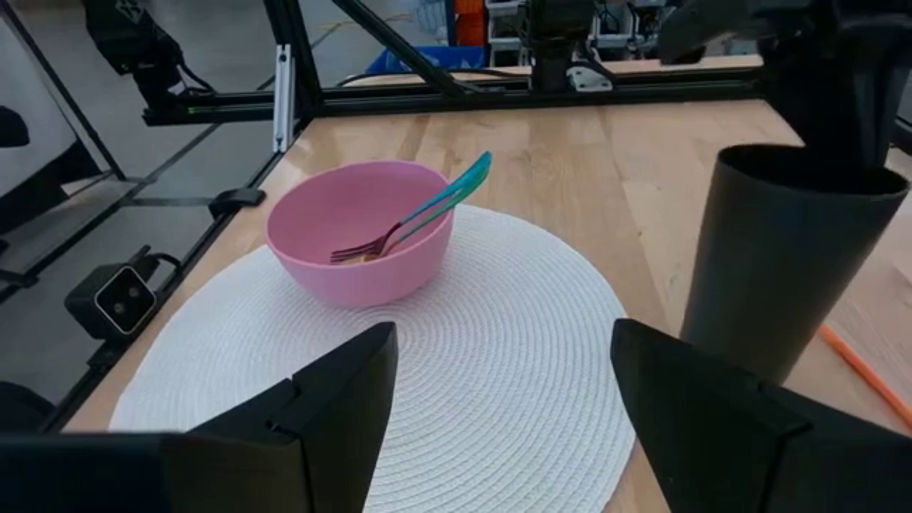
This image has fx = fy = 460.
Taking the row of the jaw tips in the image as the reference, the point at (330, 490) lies below it.
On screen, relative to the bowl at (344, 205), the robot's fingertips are lower.
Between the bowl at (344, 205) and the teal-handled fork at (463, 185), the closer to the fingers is the teal-handled fork.
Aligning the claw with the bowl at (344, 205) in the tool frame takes 11.1 cm to the left and 4.4 cm down.
